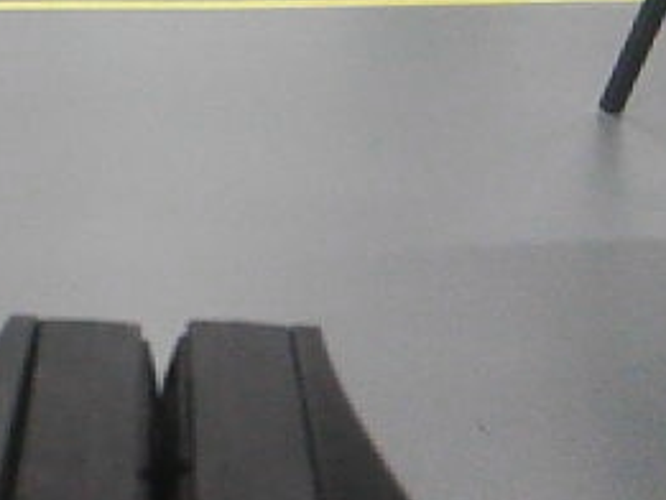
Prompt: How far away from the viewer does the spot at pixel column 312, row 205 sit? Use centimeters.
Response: 214.1 centimeters.

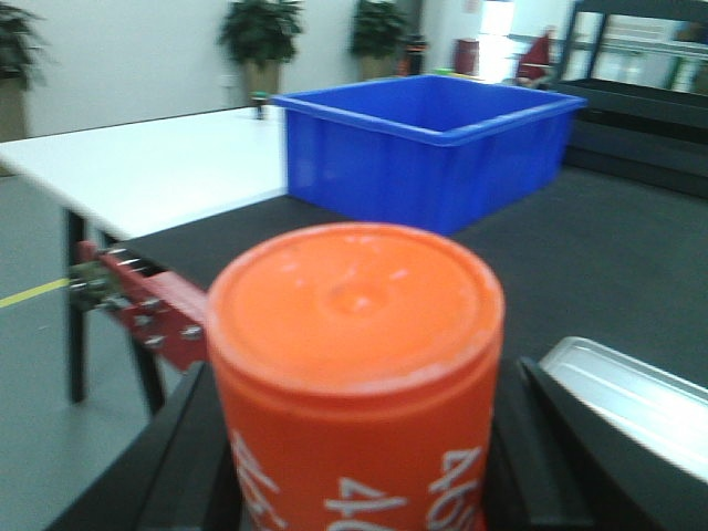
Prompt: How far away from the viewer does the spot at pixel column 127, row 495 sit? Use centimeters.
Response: 7.4 centimeters.

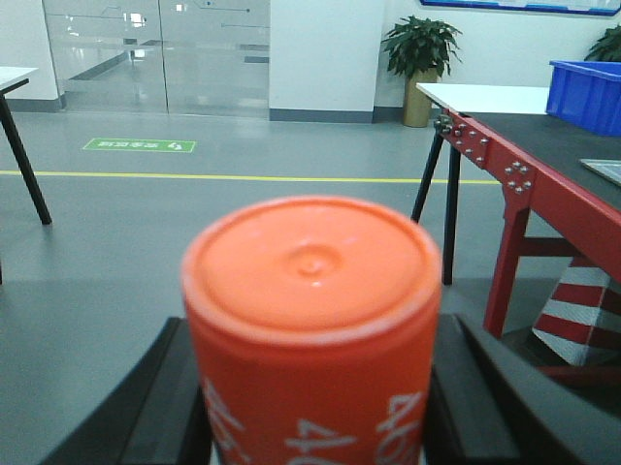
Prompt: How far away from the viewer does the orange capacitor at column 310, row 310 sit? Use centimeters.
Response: 7.4 centimeters.

